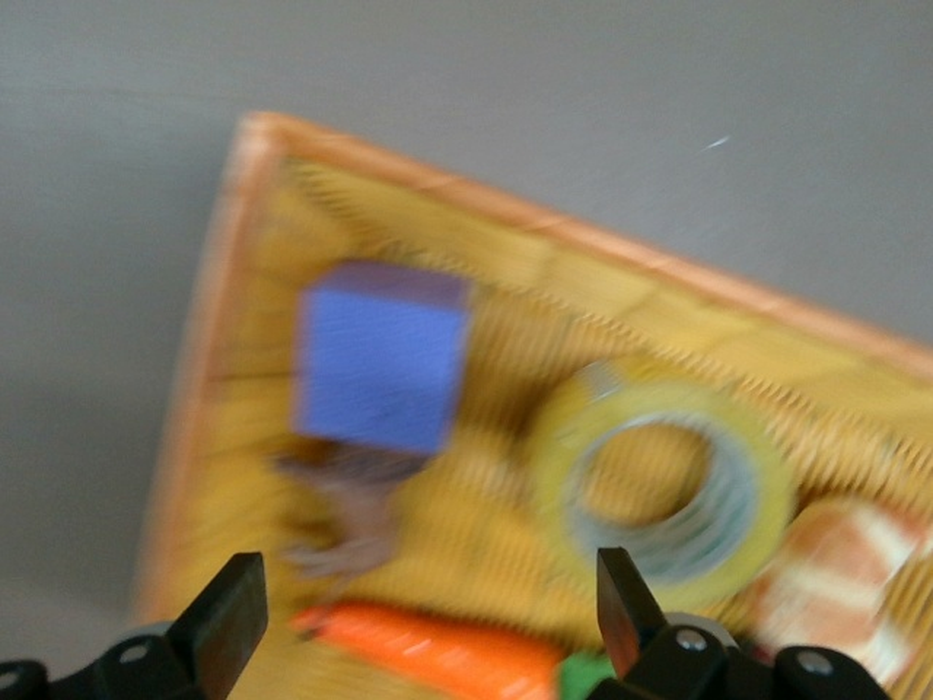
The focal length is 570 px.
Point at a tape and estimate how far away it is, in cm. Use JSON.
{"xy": [697, 554], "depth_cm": 25.5}
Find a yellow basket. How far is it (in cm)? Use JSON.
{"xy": [569, 295], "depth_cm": 25.4}
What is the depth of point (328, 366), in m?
0.214
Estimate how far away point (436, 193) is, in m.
0.201
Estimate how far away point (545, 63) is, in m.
0.256
